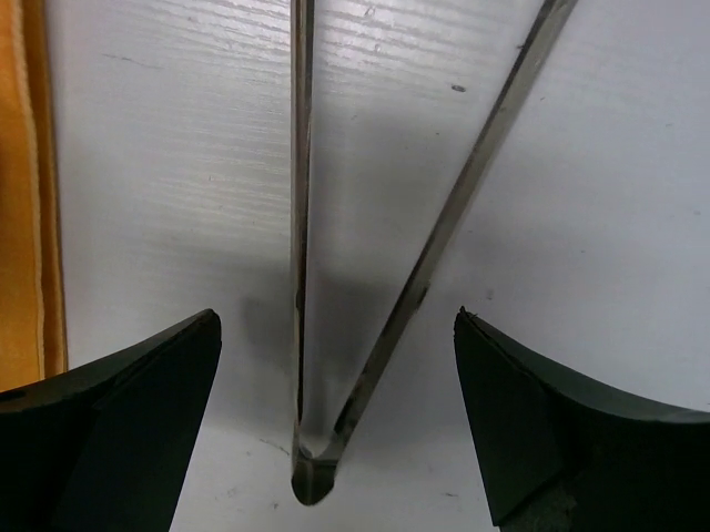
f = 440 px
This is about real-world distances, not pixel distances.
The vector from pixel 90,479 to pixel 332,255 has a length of 9.9 cm.
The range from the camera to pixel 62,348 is 16.8 cm.
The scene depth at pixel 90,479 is 7.5 cm.
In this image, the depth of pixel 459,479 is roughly 19.4 cm.
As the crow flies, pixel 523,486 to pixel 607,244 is 9.9 cm.
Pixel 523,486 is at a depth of 8.9 cm.
